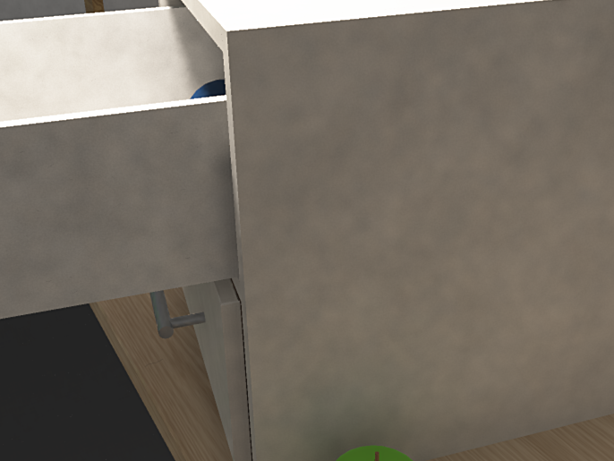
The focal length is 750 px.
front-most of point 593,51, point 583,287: Point 593,51.
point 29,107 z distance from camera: 61 centimetres.
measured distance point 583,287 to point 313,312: 19 centimetres.
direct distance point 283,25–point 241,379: 23 centimetres.
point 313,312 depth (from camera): 45 centimetres.
